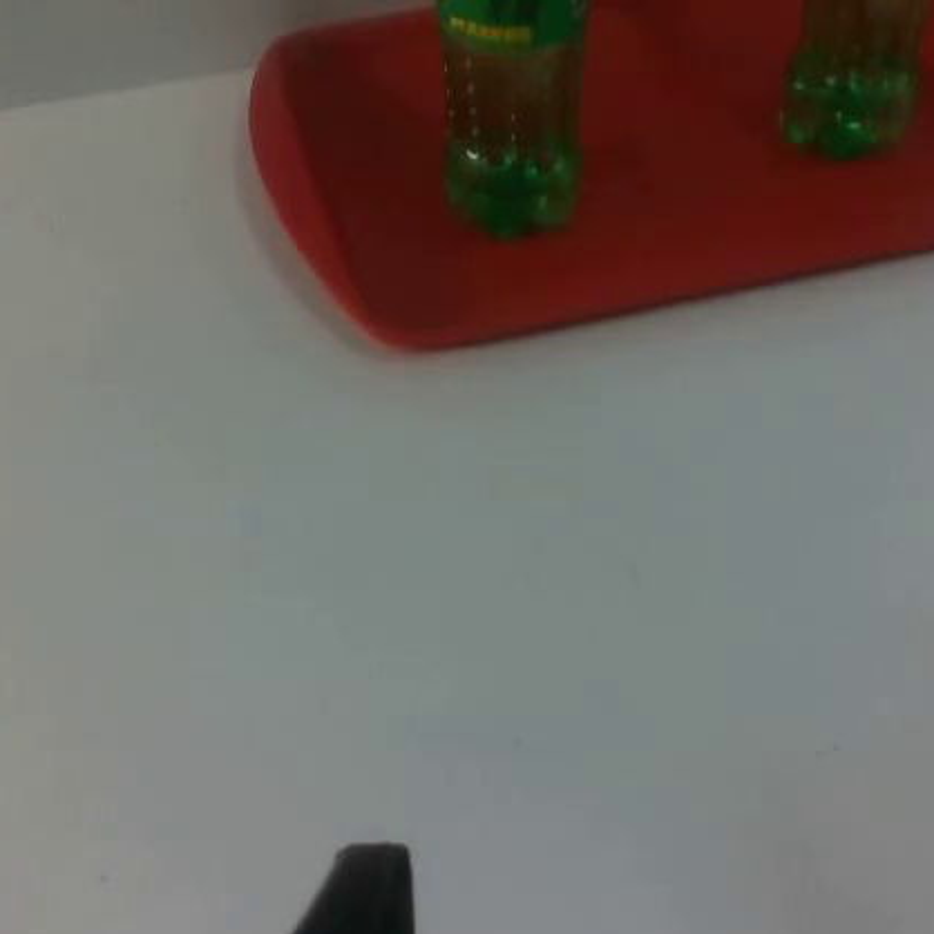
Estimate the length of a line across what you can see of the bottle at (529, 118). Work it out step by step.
Real size ≈ 5.6 cm
Edge pixels: (448, 118), (577, 118)
Size in the image = 577 - 448 = 129 px
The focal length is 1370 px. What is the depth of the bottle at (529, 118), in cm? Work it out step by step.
Distance from the camera = focal length × real size / size in the image = 1370 × 5.6 / 129 = 59.5 cm
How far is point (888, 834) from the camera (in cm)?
43.5
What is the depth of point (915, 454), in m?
0.54
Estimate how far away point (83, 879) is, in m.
0.43
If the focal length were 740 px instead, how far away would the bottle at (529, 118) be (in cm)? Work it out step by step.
Distance from the camera = focal length × real size / size in the image = 740 × 5.6 / 129 = 32.1 cm
